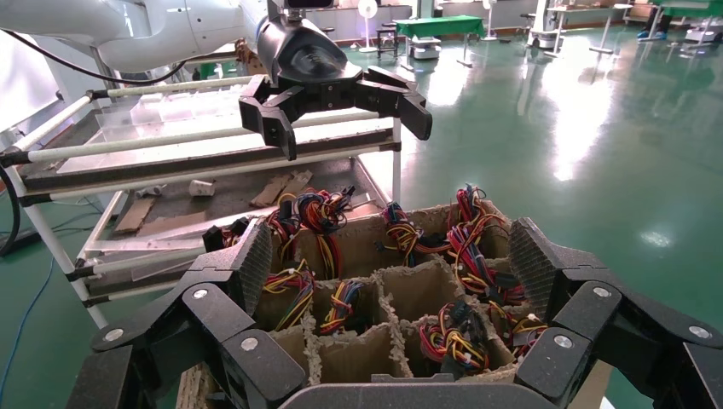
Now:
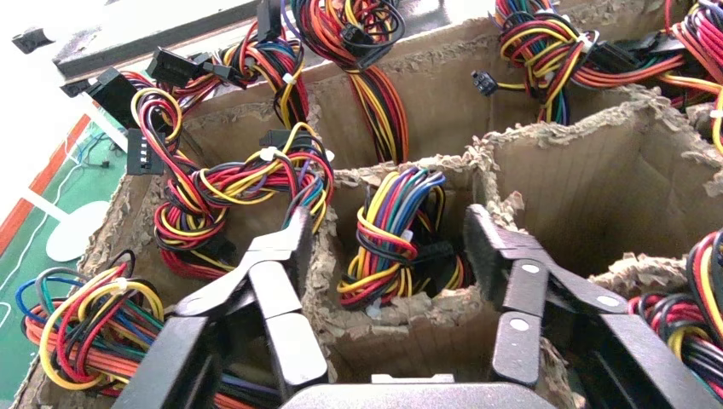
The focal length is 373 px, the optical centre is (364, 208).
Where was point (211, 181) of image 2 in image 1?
hidden
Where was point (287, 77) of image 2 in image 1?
[291, 236]
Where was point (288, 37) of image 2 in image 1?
[292, 217]
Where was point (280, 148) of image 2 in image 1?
[296, 269]
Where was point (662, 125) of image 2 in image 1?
[443, 270]
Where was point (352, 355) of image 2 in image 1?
[324, 357]
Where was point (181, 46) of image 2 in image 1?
[148, 178]
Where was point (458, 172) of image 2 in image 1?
[367, 284]
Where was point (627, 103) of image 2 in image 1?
[432, 260]
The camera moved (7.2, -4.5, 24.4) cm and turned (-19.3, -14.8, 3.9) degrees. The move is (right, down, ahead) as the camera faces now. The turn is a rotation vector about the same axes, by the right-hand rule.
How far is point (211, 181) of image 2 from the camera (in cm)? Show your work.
Same point in image 1: hidden, so can't triangulate
Depth ≈ 18.4 cm
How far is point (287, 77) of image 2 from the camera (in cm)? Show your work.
Same point in image 1: (291, 236)
Lens distortion: small
With the camera's turn undone = (291, 236) rotated by (19.3, 14.8, -3.9) degrees = (386, 110)
Parallax in x = 386 - 287 = 99 px
Pixels from centre = 386 - 364 = 22 px
Depth = (focal length · move right - pixels from centre · move ahead) / parallax = (373 · 7.2 - 22 · 24.4) / 99 = (2685.6 - 536.8) / 99 = 2148.8 / 99 = 21.7 cm
